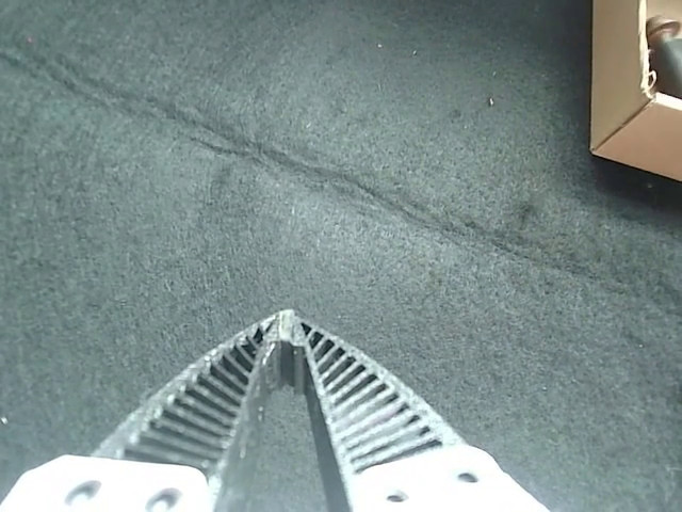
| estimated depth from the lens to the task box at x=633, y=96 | 0.197 metres |
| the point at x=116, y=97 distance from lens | 0.191 metres |
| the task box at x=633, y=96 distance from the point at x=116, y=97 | 0.208 metres |
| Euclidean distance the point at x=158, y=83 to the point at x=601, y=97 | 0.198 metres |
